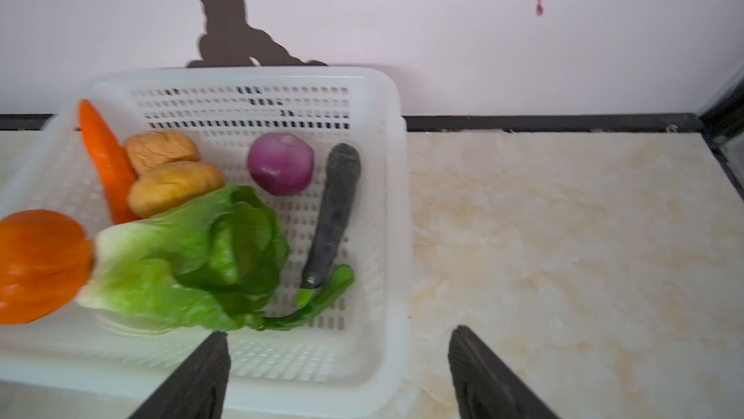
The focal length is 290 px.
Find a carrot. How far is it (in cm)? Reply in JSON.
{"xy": [108, 156], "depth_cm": 30.3}
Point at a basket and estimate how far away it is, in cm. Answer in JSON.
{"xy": [314, 375], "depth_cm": 18.8}
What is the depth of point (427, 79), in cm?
37.4
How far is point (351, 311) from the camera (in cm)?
27.8
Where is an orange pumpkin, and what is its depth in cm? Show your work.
Location: (34, 253)
Endpoints: (4, 218), (51, 311)
Span in the image = sqrt((51 - 4)^2 + (311 - 218)^2) = 104 px
True span ≈ 7.4 cm
Depth = focal length * true span / span in the image = 290 * 7.4 / 104 = 20.6 cm
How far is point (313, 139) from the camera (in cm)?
35.5
